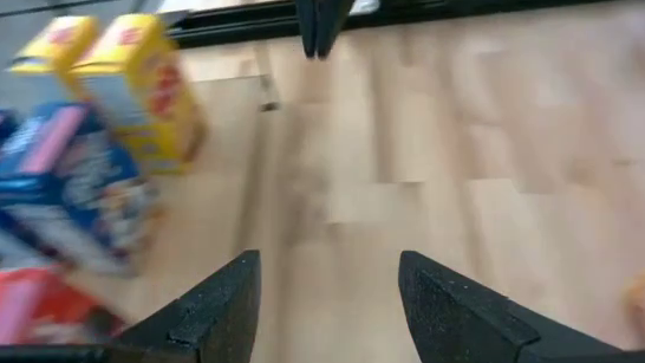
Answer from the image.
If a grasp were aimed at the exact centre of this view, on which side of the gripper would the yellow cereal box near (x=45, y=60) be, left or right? left
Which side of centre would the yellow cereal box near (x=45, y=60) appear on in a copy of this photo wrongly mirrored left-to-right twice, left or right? left
